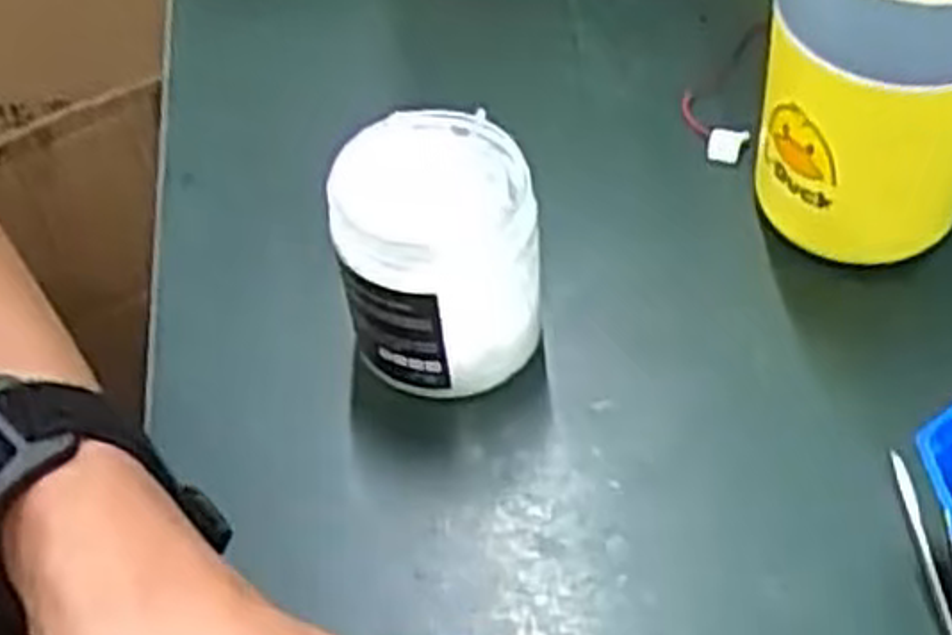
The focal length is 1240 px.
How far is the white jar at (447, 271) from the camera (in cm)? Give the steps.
Edge pixels: (434, 110), (434, 400)
Actual size ≈ 11.0 cm
Apparent size = 400 - 110 = 290 px
Depth = focal length · actual size / apparent size = 1240 · 11.0 / 290 = 47.0 cm
